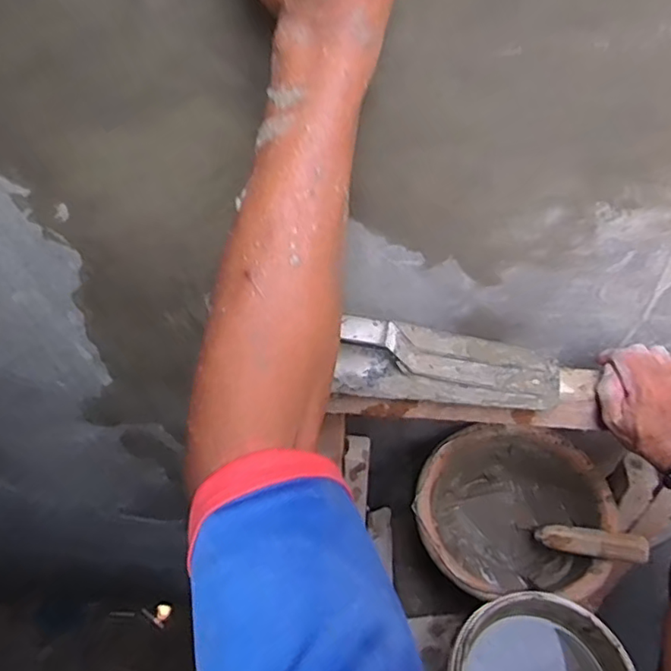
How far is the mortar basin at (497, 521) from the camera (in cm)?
80.4
